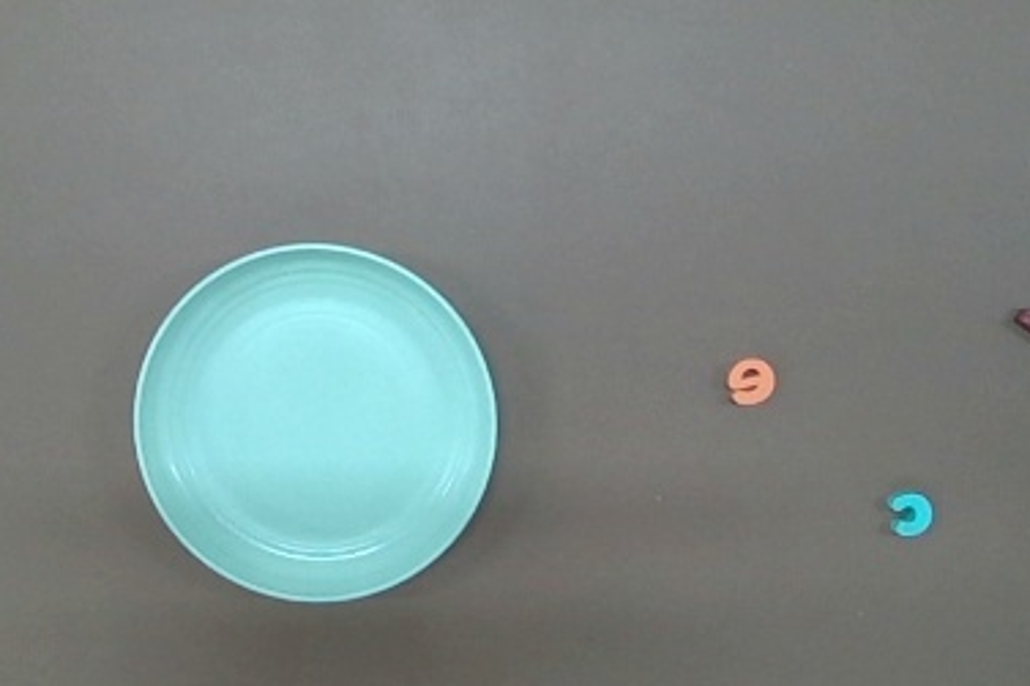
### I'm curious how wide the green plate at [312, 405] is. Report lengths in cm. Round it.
20 cm

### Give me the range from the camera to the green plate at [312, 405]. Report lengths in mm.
592 mm

